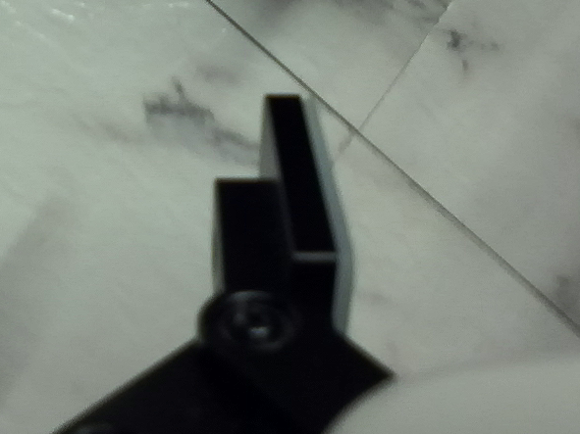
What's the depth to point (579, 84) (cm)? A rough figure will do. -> 37
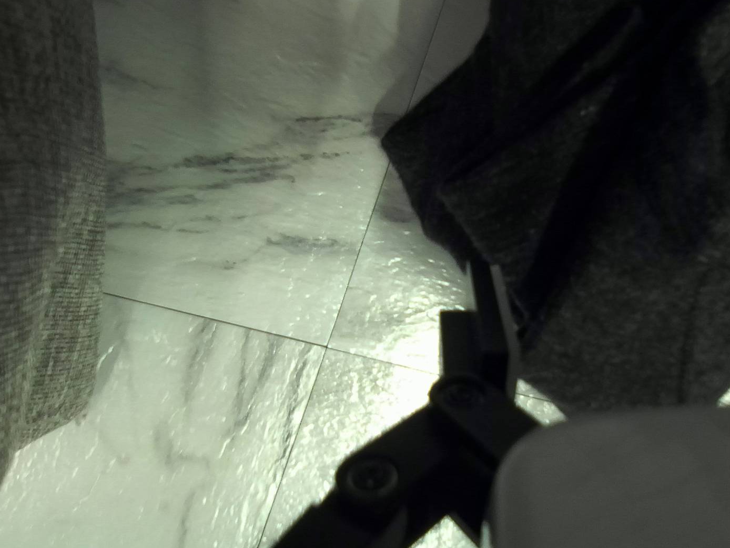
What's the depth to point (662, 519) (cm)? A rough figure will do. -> 6
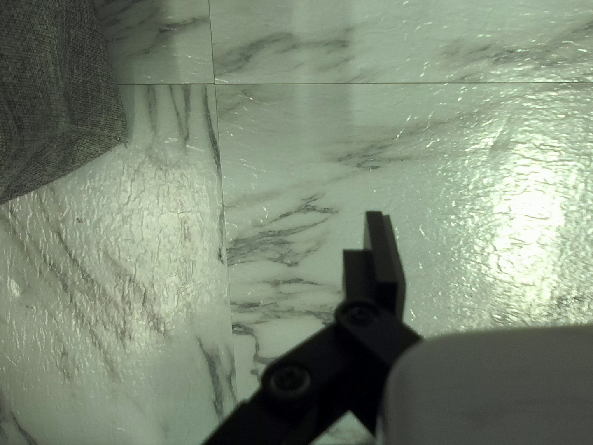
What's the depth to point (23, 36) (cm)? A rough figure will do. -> 25
